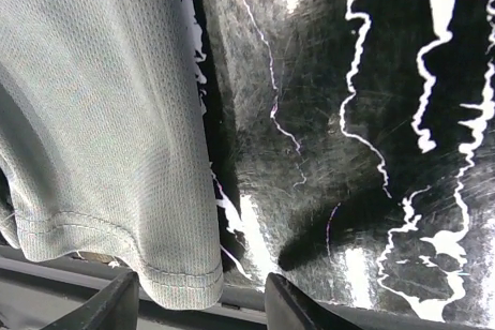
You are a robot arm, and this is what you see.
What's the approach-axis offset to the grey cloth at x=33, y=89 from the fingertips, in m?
0.045m

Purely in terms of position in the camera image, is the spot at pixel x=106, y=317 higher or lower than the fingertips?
lower

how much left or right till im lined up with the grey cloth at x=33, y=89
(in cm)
left: 5.6cm

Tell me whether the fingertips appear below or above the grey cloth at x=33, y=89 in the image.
below

